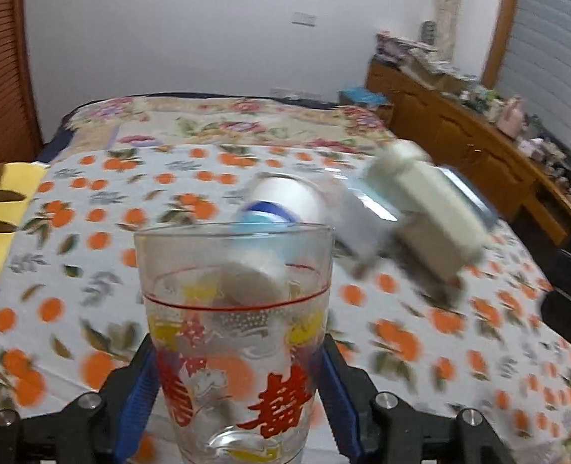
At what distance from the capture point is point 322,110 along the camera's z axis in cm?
141.3

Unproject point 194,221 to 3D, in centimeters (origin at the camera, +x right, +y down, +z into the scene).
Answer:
(-8.1, -1.0, 26.7)

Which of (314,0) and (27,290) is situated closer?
(27,290)

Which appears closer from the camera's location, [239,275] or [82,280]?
[239,275]

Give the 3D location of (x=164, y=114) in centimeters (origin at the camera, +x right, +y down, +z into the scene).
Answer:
(-44.3, -45.8, 105.1)

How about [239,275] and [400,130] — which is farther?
[400,130]

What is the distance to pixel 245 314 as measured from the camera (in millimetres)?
72

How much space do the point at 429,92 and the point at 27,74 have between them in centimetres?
202.6

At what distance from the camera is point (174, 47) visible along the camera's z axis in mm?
1643

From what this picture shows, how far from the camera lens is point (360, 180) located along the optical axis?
10.97 inches

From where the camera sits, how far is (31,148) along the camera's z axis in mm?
811

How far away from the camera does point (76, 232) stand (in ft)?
0.74

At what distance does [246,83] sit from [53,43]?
137.5 centimetres

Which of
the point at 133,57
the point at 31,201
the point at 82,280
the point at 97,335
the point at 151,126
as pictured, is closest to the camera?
the point at 97,335

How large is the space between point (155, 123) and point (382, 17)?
1973mm

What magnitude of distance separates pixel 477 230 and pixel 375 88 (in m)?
2.22

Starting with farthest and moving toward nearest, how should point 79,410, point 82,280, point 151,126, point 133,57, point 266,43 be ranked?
1. point 266,43
2. point 133,57
3. point 151,126
4. point 82,280
5. point 79,410

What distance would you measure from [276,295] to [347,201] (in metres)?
0.20

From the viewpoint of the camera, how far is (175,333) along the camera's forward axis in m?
0.07

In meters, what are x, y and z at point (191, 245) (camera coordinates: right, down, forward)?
(-0.022, 0.003, 0.070)

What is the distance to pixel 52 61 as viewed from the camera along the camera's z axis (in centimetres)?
134.2

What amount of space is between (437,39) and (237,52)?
1.44 m

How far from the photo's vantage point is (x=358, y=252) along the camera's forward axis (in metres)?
0.27
